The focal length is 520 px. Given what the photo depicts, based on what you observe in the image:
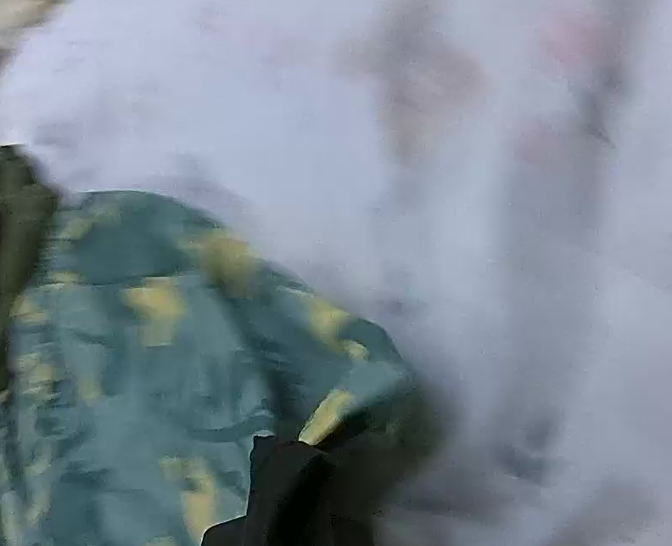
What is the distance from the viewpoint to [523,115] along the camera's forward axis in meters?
0.130

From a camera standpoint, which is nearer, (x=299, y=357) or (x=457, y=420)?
(x=457, y=420)

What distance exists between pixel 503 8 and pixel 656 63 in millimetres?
52

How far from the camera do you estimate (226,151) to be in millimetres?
217

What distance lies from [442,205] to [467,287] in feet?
0.081

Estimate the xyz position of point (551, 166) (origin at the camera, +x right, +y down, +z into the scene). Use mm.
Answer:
(54, -28, 122)

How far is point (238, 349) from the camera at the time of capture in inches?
6.11

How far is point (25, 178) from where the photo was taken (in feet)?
1.381

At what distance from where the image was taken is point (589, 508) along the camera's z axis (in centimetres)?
9.3

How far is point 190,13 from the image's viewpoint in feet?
0.974

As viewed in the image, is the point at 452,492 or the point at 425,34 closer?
the point at 452,492

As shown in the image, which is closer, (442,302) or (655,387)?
(655,387)

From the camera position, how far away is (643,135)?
10.7cm

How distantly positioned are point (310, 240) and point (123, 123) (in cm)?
21.5

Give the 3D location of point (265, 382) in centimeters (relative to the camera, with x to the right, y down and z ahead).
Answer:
(-2.0, 3.2, 14.8)

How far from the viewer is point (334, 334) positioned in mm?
143

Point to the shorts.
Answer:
(154, 391)
